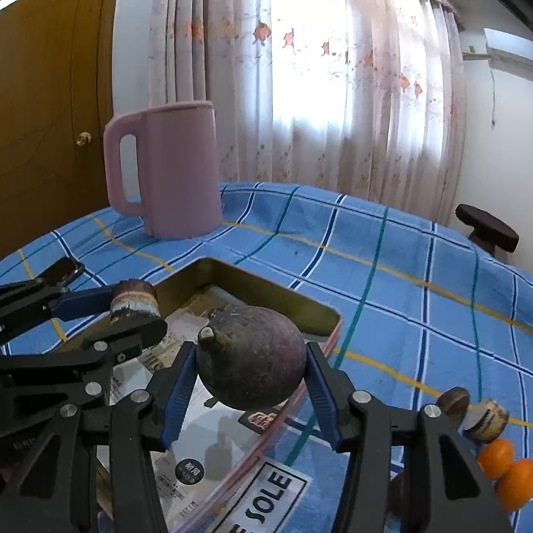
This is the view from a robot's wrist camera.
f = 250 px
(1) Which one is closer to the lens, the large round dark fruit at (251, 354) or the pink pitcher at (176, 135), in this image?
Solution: the large round dark fruit
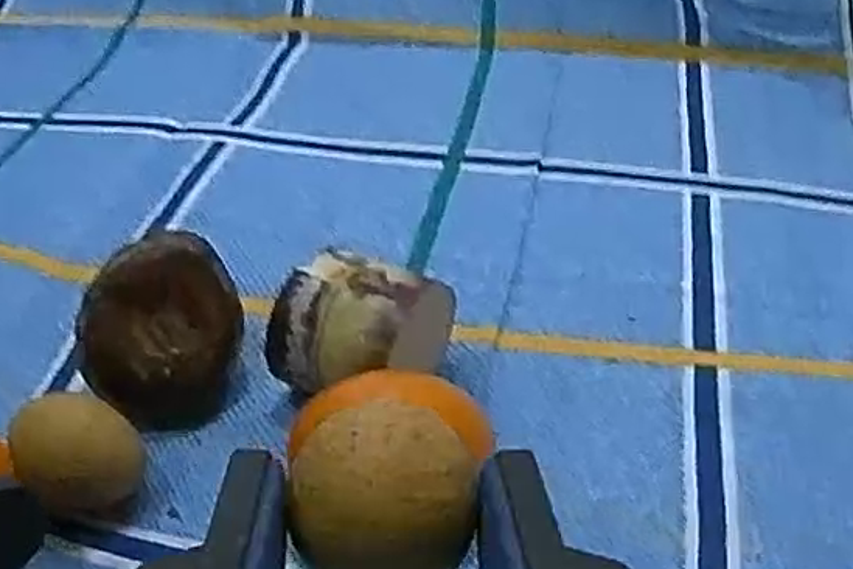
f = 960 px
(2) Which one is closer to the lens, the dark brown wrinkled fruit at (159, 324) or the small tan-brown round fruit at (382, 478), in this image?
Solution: the small tan-brown round fruit
